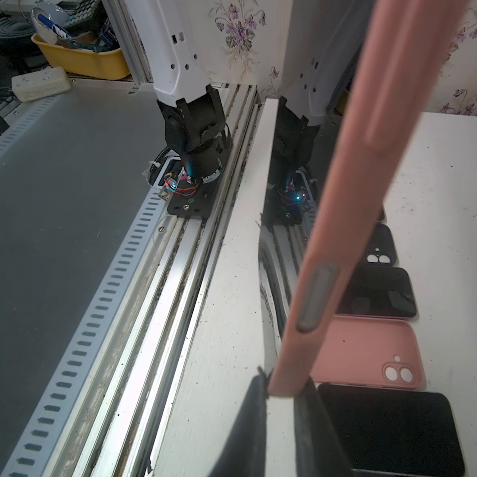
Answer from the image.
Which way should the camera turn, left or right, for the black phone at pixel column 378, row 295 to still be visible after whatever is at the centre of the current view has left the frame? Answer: right
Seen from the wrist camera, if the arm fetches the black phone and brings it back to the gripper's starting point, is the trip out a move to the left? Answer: no
